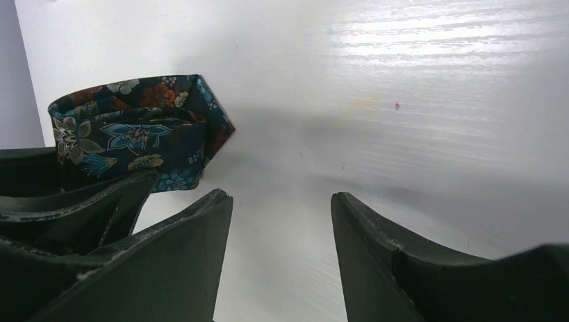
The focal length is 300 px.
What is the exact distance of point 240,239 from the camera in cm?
25.7

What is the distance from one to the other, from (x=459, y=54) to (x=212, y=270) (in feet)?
0.455

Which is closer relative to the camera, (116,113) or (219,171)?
(116,113)

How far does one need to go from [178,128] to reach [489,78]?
0.186 m

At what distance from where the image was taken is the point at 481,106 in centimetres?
13.0

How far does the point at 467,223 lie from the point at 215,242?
118 millimetres

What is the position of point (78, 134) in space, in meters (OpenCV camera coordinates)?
(-0.125, -0.016, 0.180)

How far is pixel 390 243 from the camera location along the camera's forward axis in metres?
0.081

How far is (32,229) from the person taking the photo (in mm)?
147

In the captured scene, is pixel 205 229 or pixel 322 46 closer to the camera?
pixel 205 229

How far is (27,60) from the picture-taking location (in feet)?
1.769

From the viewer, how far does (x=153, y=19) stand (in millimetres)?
267

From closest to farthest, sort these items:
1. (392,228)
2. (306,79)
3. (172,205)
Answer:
(392,228) < (306,79) < (172,205)

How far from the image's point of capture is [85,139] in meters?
0.182

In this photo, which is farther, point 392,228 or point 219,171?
point 219,171

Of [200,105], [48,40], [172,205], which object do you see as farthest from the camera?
[48,40]

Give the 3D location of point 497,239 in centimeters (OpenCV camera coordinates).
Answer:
(9.8, 3.6, 13.7)

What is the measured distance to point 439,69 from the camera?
0.137m

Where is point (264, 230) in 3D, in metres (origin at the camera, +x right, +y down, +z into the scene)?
(-0.016, 0.055, 0.236)

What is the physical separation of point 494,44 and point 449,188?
66 millimetres

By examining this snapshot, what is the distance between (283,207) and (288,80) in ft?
0.294

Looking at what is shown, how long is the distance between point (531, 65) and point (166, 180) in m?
0.227

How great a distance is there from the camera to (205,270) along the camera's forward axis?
105 millimetres
